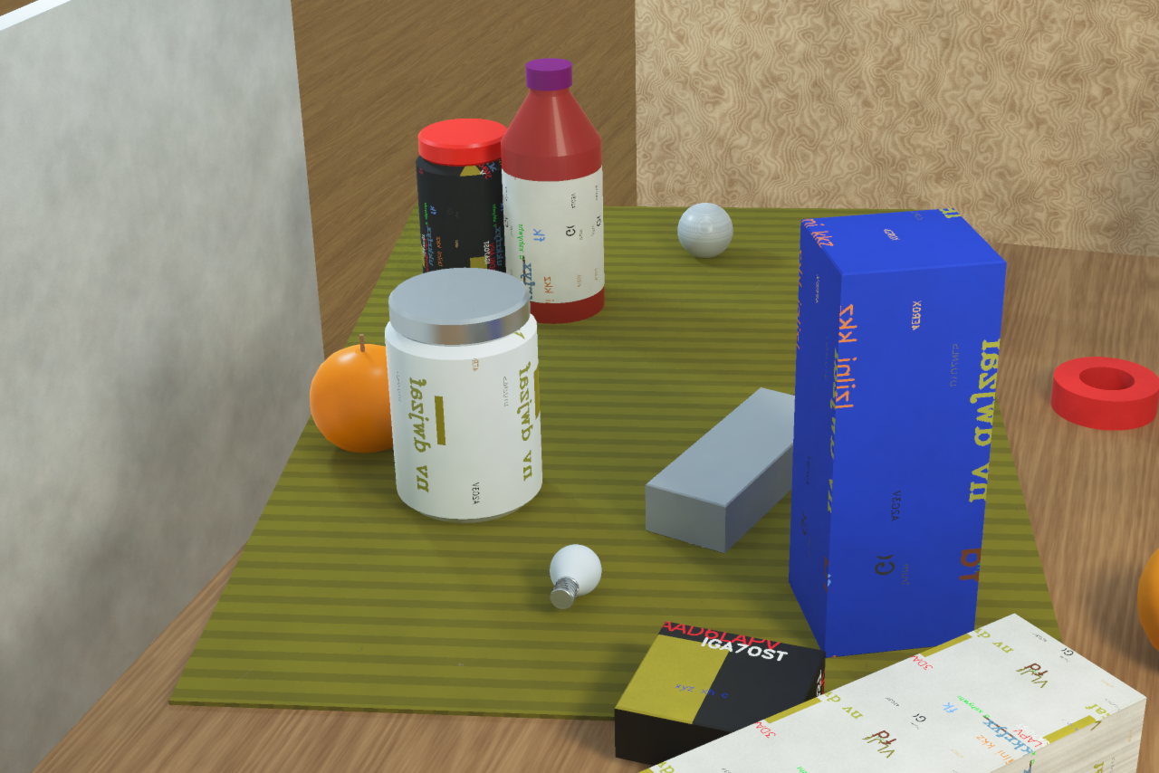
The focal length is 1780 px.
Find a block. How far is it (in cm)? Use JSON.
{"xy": [726, 475], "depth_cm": 93.8}
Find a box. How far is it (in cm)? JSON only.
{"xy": [892, 427], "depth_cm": 78.7}
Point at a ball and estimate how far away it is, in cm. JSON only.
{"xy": [704, 230], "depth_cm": 126.5}
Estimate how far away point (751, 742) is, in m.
0.67
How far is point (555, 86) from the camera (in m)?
1.14
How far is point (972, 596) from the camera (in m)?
0.83
